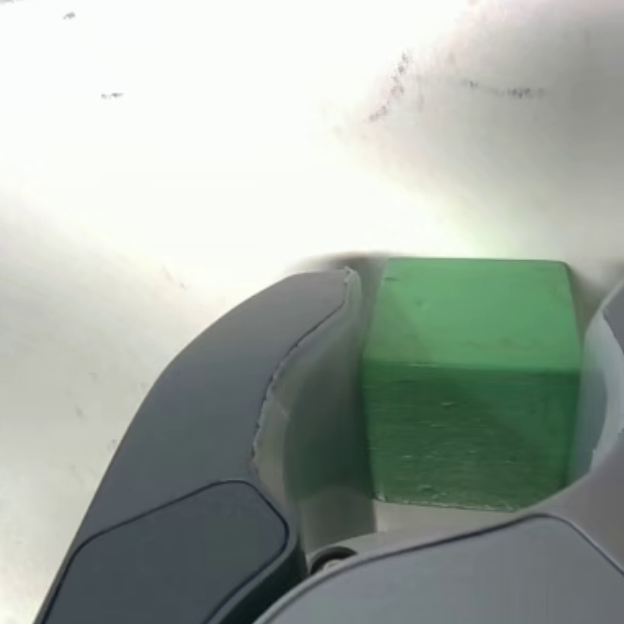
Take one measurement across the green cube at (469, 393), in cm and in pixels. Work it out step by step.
Actual span ≈ 5.2 cm
Edges: (464, 507), (476, 260)
Span in the image = sqrt((476 - 464)^2 + (507 - 260)^2) = 247 px
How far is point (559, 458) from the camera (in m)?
0.116
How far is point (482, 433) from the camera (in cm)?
11.7
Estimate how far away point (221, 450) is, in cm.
8.0
